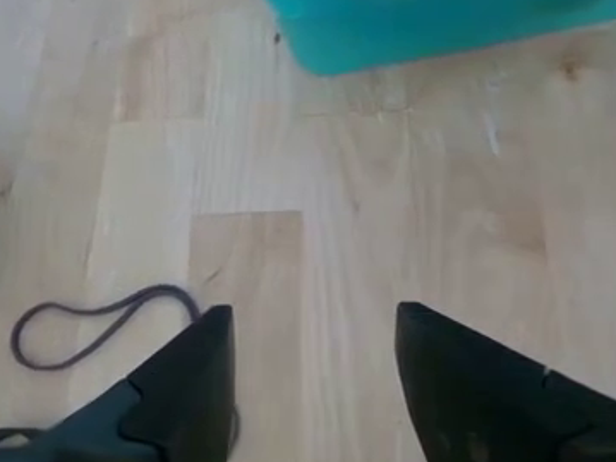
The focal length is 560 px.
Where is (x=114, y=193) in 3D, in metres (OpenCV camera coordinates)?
(-0.089, -0.017, 0.248)

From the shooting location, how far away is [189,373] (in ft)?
0.244

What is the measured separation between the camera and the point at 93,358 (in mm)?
220

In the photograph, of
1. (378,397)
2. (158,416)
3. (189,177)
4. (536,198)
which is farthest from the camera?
(189,177)

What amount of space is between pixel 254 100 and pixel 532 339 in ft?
0.504

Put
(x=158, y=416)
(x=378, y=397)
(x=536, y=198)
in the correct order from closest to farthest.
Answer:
(x=158, y=416)
(x=378, y=397)
(x=536, y=198)

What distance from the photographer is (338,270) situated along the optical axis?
223mm

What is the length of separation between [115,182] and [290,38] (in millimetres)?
102

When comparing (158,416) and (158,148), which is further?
(158,148)

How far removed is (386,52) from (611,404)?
8.04 inches

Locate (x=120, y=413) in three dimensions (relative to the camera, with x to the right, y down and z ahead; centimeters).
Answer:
(-2.2, 2.1, 6.3)

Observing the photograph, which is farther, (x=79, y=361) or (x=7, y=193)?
(x=7, y=193)

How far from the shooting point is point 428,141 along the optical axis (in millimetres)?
239

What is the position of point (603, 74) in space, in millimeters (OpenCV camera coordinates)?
(123, -65, 241)

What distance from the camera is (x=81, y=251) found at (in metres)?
0.239

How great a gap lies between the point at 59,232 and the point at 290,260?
0.108 metres

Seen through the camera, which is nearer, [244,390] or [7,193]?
[244,390]

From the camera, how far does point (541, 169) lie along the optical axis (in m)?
0.229

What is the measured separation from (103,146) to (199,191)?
57mm

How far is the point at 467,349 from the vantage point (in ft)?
0.278

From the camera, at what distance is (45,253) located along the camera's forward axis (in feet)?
0.789

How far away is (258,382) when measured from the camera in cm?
21.0

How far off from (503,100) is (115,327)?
0.618 feet
